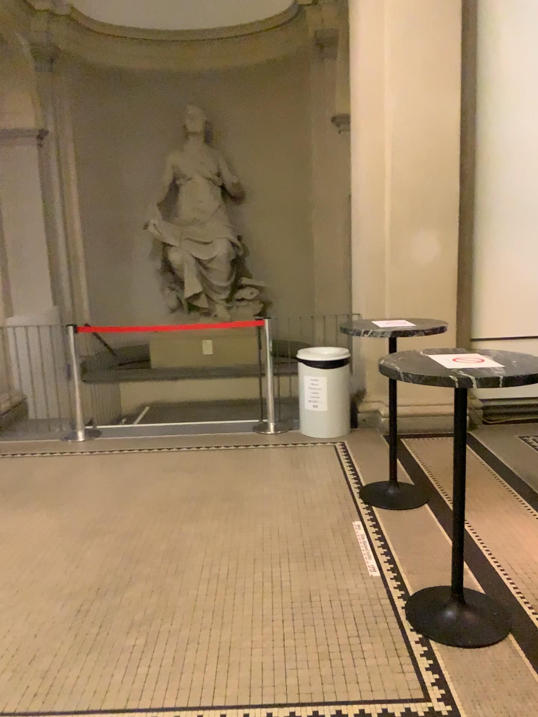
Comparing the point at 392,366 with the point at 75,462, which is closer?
the point at 392,366

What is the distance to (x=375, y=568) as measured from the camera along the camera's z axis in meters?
2.93

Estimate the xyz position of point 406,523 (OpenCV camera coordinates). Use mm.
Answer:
(790, 988, 3406)

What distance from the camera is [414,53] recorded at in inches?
185

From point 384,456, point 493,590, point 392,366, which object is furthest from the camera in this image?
point 384,456

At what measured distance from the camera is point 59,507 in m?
3.83

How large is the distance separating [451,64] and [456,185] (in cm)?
93

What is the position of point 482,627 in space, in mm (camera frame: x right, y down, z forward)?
(874, 1131, 2439)

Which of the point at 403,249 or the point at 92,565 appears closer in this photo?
the point at 92,565

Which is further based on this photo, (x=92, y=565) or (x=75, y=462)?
(x=75, y=462)

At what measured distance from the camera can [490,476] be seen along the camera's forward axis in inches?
159

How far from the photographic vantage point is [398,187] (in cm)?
487

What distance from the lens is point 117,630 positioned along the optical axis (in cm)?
254

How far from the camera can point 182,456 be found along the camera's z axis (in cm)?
473

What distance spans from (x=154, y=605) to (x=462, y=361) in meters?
1.73

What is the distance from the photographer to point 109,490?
408cm

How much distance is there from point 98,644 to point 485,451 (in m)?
3.09

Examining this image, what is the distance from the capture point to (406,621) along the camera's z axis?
2.48 meters

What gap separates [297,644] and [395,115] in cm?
398

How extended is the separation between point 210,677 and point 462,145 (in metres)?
4.34

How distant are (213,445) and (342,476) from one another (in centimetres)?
126

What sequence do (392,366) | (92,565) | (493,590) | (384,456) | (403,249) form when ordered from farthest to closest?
(403,249) → (384,456) → (92,565) → (493,590) → (392,366)

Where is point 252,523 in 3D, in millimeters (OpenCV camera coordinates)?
(-92, 1016, 3504)
